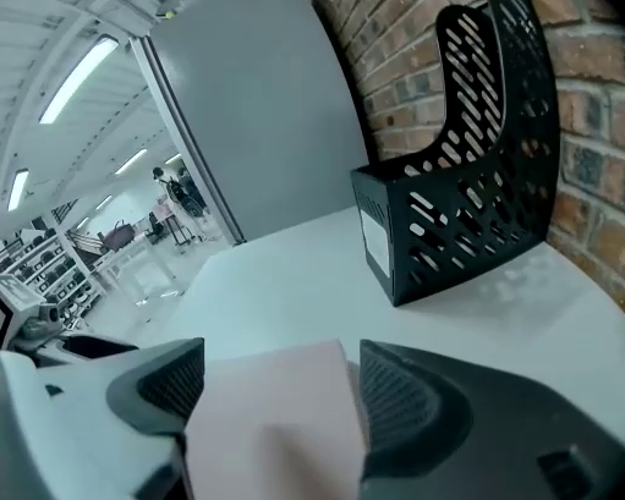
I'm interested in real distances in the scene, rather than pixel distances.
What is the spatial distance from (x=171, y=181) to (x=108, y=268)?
193.9cm

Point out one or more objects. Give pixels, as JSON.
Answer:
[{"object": "holder", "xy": [465, 199]}]

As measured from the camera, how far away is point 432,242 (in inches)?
5.95

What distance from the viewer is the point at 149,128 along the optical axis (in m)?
2.436

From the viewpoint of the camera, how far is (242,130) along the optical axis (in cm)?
45.6

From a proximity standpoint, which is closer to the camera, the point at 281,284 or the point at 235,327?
the point at 235,327

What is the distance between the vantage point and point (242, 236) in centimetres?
62.4

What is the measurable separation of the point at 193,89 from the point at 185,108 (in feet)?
0.198

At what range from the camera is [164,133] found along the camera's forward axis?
2.652 metres

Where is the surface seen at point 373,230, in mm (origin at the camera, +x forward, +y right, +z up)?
(183, 61, 19)

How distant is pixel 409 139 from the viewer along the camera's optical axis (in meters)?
0.424

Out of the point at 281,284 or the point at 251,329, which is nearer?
the point at 251,329

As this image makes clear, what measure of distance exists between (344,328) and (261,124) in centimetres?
55.0

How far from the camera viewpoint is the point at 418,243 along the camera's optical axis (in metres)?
0.151

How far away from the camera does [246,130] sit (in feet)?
1.506

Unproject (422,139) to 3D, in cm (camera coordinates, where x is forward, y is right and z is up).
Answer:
(37.7, 26.4, 25.4)

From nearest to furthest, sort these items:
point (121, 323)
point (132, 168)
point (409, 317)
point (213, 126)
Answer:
point (409, 317)
point (213, 126)
point (121, 323)
point (132, 168)
